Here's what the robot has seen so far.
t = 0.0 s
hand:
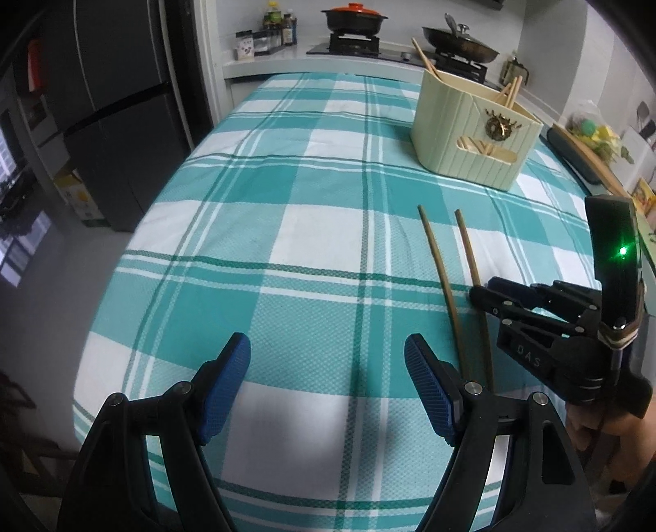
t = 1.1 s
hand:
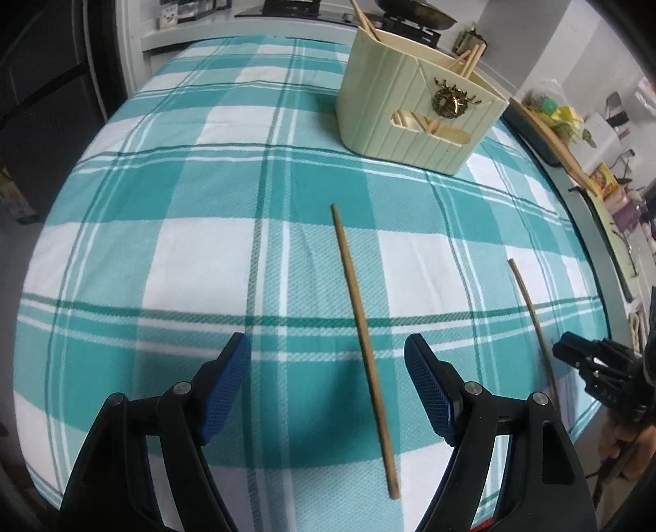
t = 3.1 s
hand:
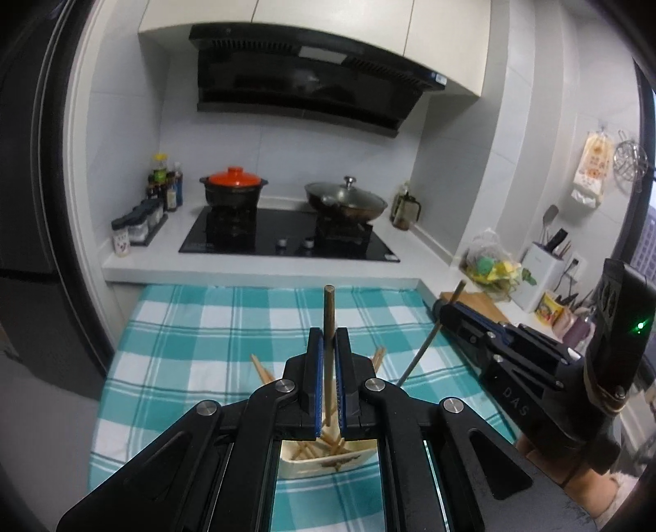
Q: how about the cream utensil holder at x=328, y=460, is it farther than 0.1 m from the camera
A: yes
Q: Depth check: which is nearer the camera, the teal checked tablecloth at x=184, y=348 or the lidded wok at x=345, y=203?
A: teal checked tablecloth
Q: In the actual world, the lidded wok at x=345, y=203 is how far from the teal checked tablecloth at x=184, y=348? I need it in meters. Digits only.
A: 0.643
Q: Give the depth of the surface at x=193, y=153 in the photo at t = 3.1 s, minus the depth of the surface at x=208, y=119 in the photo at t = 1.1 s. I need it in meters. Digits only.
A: 0.689
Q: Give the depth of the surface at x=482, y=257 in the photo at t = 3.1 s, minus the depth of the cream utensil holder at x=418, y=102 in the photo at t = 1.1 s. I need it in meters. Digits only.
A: 0.644
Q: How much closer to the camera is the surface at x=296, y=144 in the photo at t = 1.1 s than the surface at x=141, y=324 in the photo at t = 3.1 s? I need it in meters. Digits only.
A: 0.247
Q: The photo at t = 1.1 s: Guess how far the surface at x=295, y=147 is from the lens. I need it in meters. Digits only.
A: 0.231
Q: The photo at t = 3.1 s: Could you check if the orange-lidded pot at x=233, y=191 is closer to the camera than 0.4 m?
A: no
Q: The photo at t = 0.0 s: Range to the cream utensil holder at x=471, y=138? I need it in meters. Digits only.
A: 0.244
